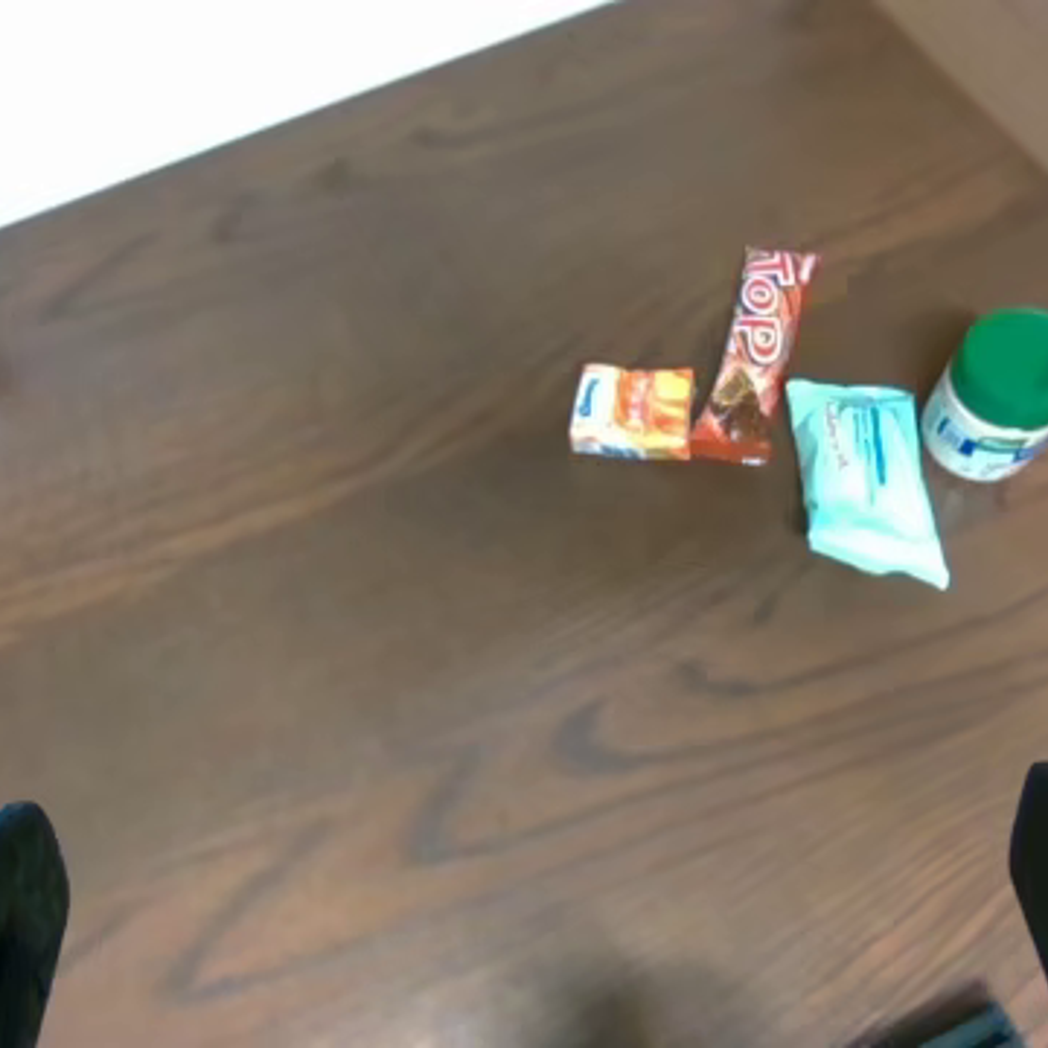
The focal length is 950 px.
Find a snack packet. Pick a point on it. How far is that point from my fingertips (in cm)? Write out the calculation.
Where the fingertips would meet: pixel (510, 866), depth ≈ 9.5 cm
Snack packet: pixel (854, 420), depth ≈ 53.9 cm
Ahead = object depth - fingertip depth = 53.9 - 9.5 = 44.4 cm
Right of the fingertips ≈ 19.6 cm
Down from the fingertips ≈ -9.1 cm
Total distance = sqrt(ahead^2 + right^2 + down^2) = sqrt(44.4^2 + 19.6^2 + (-9.1)^2) = 49.4 cm
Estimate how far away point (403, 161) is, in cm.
71.1
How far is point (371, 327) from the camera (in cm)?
64.3
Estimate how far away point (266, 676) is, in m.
0.541
